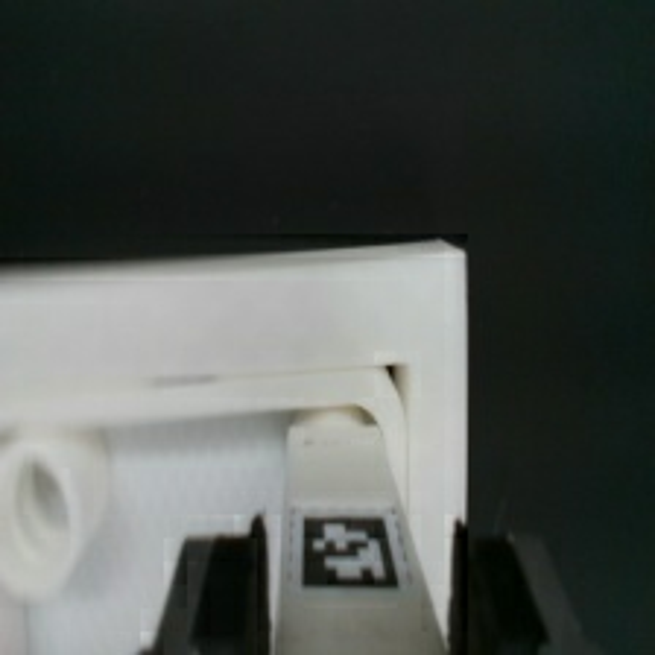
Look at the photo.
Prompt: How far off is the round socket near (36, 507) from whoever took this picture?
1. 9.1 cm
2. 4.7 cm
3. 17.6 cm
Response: 3

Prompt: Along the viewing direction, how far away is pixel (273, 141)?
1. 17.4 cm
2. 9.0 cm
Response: 1

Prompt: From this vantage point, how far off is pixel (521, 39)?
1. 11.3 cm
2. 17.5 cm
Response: 2

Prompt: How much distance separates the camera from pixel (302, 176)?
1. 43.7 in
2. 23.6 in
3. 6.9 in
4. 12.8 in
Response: 3

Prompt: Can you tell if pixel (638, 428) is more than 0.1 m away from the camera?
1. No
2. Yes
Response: 2

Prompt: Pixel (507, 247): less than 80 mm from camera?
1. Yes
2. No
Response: 2

